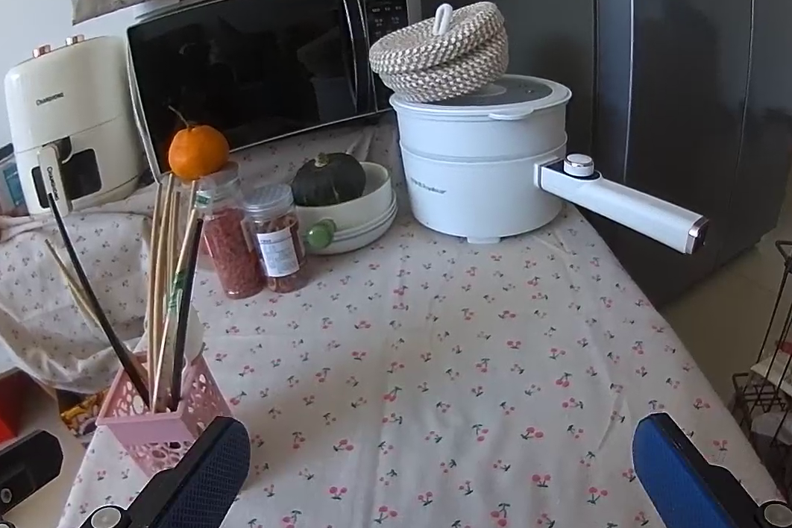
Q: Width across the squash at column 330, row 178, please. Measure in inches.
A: 3.7
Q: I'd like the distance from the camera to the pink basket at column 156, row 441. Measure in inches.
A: 10.3
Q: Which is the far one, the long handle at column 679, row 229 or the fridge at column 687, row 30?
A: fridge
